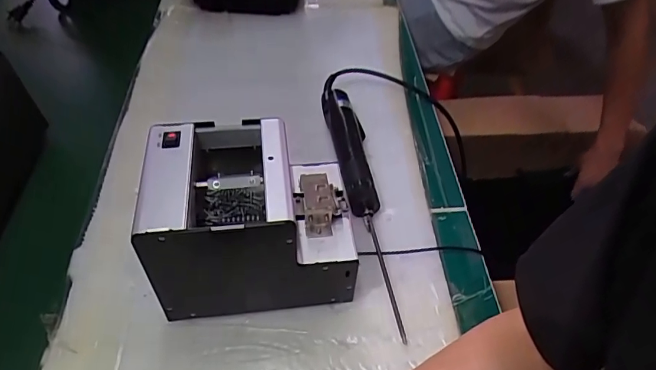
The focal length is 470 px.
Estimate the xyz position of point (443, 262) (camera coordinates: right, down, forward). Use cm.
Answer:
(12.4, 8.3, 50.1)

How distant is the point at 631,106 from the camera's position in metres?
0.963

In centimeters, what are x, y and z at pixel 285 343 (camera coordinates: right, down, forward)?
(-4.0, 14.9, 44.1)

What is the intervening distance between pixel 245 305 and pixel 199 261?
0.274ft

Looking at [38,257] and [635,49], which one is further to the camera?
[635,49]

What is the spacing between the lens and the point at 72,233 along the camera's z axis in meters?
0.698

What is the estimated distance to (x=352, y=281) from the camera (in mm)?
435

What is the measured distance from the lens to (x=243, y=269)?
39.5 cm

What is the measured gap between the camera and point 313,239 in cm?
42.6

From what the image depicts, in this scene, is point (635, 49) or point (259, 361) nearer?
point (259, 361)

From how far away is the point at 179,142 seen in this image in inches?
16.06

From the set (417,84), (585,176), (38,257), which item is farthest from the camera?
(585,176)

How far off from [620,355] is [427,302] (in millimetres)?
184

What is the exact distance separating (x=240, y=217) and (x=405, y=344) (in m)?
0.195

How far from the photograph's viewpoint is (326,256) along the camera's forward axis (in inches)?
16.40

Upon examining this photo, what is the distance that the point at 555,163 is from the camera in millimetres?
1146

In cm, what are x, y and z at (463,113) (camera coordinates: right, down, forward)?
(35.8, -18.9, 123.4)

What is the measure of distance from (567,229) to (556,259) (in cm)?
2.6

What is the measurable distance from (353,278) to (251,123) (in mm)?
171

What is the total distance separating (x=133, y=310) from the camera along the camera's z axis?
0.457m

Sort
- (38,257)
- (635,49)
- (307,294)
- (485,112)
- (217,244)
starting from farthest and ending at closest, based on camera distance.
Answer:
(485,112), (635,49), (38,257), (307,294), (217,244)

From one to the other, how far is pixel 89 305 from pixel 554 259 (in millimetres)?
429

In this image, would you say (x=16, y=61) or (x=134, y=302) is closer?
(x=134, y=302)
